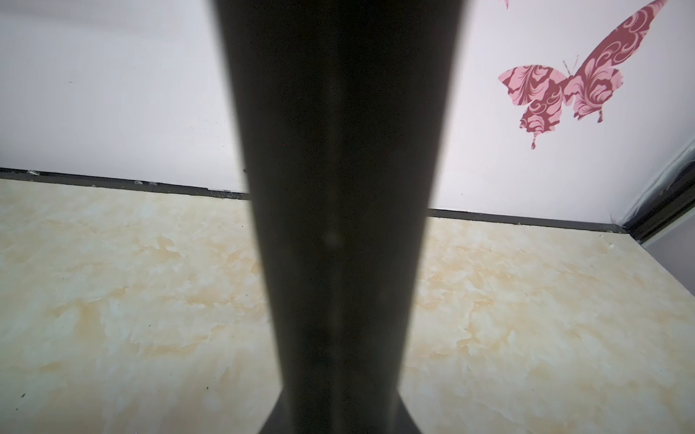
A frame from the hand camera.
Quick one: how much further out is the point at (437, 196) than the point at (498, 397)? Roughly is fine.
8in
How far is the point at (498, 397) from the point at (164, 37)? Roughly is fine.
22in
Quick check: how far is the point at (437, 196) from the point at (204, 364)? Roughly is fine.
17in
